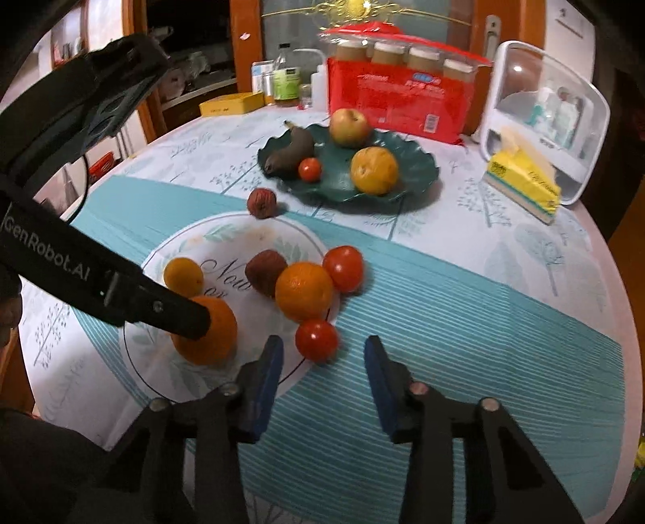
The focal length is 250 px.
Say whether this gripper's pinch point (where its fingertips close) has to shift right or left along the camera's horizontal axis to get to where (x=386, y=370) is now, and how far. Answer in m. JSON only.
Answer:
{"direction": "right", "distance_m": 0.023}

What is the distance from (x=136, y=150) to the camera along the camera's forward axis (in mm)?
1054

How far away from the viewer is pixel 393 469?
0.361 feet

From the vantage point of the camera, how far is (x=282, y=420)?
5.17 inches

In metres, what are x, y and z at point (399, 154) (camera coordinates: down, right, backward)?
(-0.184, 0.114, -0.325)

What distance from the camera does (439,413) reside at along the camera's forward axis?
6.1 cm

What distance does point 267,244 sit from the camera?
0.222 metres

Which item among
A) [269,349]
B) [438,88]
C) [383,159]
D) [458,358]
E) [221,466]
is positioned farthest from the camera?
[438,88]

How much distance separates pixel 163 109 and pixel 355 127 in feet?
4.422

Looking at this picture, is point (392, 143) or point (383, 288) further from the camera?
point (392, 143)

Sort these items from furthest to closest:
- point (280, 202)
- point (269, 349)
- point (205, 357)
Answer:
point (280, 202) → point (205, 357) → point (269, 349)

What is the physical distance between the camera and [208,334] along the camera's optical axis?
131 millimetres

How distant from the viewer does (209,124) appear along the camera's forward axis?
502 millimetres

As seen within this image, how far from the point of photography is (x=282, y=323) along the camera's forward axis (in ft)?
0.568

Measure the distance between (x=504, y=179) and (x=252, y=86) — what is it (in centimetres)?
72.9

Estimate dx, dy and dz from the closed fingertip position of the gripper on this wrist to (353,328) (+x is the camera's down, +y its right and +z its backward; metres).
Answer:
(0.000, 0.020, -0.042)

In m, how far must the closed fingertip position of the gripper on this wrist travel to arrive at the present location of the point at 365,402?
0.049

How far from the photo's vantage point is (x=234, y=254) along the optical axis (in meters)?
0.215

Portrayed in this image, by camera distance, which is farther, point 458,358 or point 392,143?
point 392,143

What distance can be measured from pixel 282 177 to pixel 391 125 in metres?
0.308

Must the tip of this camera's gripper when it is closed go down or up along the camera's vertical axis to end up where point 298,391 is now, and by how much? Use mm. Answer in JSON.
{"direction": "down", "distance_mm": 35}

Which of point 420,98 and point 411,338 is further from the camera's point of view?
point 420,98

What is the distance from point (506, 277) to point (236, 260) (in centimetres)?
26.2

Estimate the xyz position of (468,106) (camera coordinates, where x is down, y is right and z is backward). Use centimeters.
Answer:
(-33.7, 28.7, -33.6)

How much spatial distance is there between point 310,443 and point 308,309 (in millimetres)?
84

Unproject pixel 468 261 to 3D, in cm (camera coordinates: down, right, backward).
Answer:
(-1.6, 14.2, -21.1)

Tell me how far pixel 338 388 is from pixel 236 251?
0.148 m
